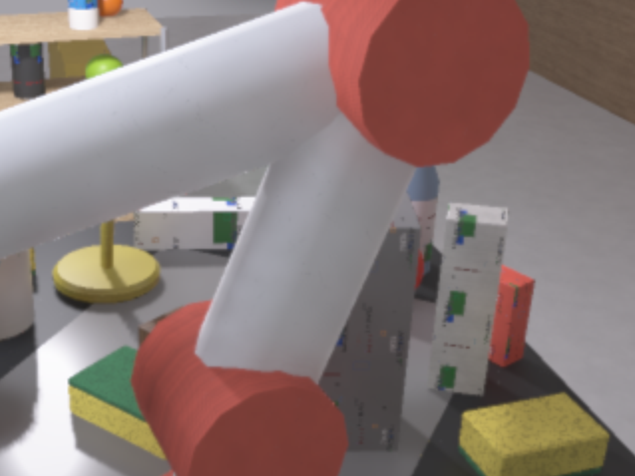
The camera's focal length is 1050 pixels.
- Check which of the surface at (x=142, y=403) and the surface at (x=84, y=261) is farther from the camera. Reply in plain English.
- the surface at (x=84, y=261)
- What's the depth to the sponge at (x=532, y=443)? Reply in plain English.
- It's roughly 32.7 inches from the lens.
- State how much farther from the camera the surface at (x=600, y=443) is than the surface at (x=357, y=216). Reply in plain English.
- Estimated 8.7 inches.
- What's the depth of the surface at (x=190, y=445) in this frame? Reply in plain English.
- Somewhere near 24.6 inches.
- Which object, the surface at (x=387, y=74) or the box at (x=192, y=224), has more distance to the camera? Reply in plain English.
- The box at (x=192, y=224).
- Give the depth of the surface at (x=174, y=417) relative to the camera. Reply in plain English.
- I'd say 25.6 inches.
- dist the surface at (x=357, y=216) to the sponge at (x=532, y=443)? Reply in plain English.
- They're about 12.0 inches apart.
